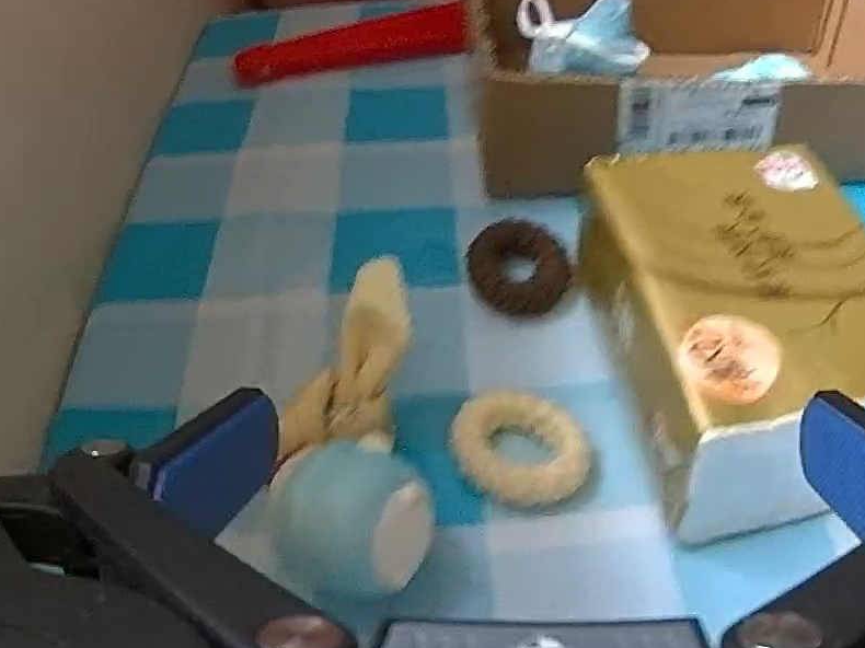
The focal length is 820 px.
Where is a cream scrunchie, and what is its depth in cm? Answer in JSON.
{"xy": [521, 484], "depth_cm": 24.8}
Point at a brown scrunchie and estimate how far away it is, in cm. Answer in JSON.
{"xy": [508, 242], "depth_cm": 33.8}
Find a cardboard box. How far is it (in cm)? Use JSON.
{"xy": [703, 14], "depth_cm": 47.3}
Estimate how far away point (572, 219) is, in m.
0.372
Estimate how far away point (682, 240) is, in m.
0.266
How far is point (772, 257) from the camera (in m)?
0.260
